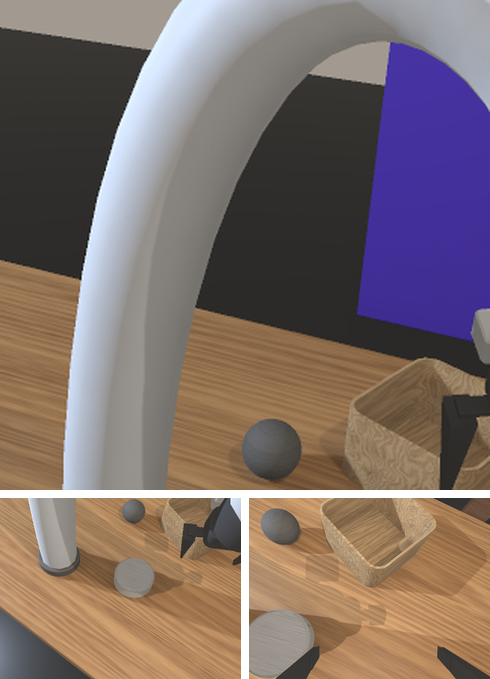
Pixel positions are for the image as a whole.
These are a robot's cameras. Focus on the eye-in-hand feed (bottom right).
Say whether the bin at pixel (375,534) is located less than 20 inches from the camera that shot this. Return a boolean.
true
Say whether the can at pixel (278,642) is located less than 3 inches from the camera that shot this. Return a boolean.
false
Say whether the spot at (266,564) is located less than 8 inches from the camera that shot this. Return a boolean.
false
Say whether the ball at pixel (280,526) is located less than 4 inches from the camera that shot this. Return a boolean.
false
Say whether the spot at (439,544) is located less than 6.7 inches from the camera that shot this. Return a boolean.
false
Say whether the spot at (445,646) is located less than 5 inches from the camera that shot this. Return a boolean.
false
